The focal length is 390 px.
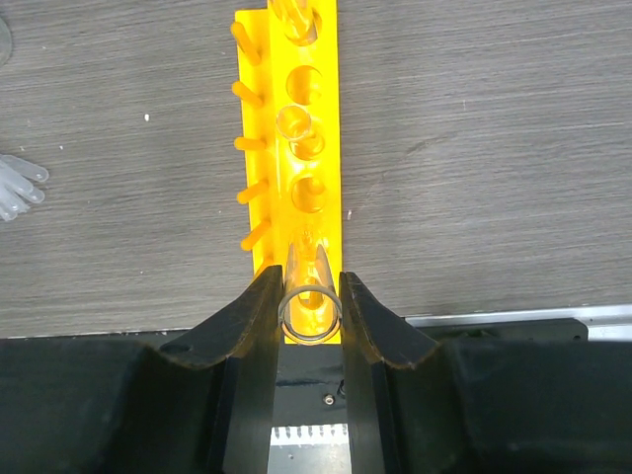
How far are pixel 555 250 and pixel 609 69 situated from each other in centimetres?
14.5

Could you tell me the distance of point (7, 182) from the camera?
0.310 m

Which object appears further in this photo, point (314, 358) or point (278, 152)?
point (314, 358)

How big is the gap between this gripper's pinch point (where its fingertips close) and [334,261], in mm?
90

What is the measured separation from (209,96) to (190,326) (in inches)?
8.03

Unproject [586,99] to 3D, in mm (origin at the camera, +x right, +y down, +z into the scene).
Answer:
(210, -107, 299)

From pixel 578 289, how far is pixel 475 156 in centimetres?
15.0

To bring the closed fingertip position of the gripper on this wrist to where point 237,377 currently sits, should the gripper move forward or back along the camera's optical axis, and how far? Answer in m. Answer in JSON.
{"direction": "back", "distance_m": 0.082}

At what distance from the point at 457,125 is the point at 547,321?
0.624 feet

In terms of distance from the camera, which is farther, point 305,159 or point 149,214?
point 149,214

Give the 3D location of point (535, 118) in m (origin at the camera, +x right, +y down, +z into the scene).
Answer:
(0.173, -0.094, 0.304)

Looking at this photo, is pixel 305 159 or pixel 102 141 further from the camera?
pixel 102 141

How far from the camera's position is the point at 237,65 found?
0.305 meters

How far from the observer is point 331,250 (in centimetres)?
23.6

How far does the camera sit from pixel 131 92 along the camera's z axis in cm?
31.3

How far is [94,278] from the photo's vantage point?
0.351 m

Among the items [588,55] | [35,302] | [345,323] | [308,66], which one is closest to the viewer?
[345,323]

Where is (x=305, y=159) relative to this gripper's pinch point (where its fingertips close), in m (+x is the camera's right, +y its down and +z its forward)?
(-0.004, -0.063, 0.077)

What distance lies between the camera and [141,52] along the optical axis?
305mm

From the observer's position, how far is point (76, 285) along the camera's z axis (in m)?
0.353

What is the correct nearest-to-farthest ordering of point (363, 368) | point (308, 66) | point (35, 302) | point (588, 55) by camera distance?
1. point (363, 368)
2. point (308, 66)
3. point (588, 55)
4. point (35, 302)

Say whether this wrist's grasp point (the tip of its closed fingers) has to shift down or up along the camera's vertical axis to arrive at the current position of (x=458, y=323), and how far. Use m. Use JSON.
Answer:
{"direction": "down", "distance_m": 0.060}

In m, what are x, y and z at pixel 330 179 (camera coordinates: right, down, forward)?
(0.008, -0.034, 0.228)

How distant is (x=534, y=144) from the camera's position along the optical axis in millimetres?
308

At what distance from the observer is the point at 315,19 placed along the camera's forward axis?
21.2 centimetres

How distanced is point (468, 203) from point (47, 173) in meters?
0.356

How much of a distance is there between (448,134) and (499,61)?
2.56 inches
